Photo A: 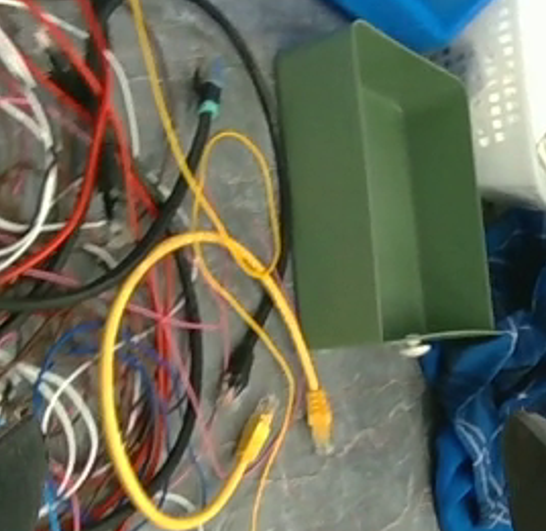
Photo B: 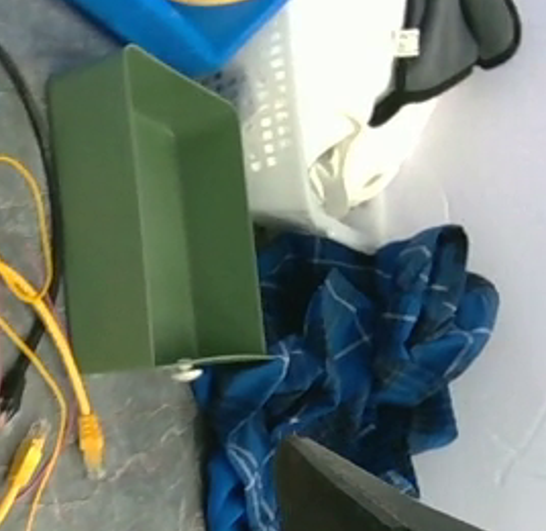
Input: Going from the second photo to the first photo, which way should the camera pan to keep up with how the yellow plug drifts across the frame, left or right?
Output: Right.
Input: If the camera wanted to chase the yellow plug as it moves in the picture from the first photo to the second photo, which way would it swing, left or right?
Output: Left.
